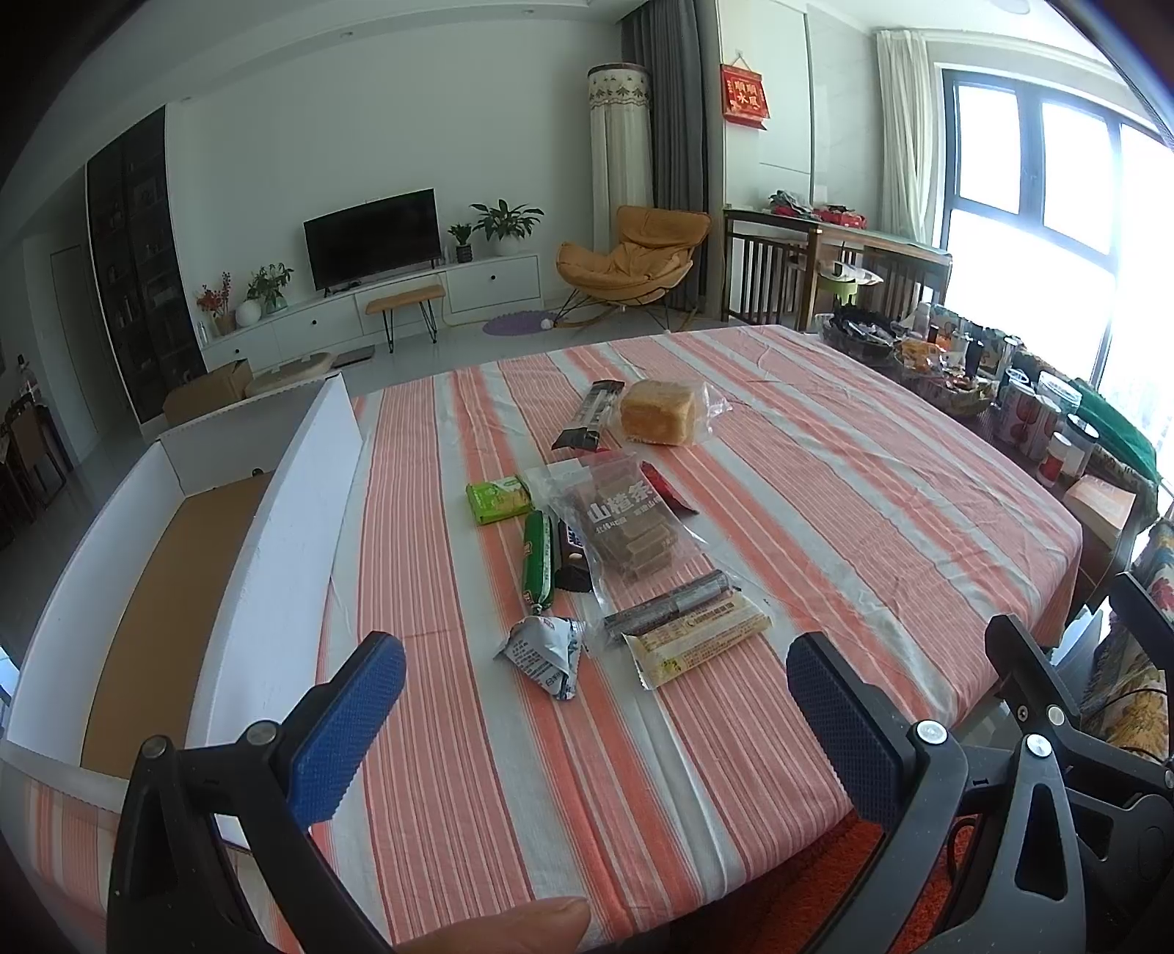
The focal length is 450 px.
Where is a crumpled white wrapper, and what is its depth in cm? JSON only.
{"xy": [547, 654], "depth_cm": 25.6}
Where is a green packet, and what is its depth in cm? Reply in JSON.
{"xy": [501, 500], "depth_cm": 39.5}
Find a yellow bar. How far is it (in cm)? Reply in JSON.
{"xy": [698, 643], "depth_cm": 26.2}
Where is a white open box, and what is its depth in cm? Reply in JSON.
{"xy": [290, 529], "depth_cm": 27.9}
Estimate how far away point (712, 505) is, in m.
0.39
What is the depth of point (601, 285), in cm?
191.5
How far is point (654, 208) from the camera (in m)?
2.20
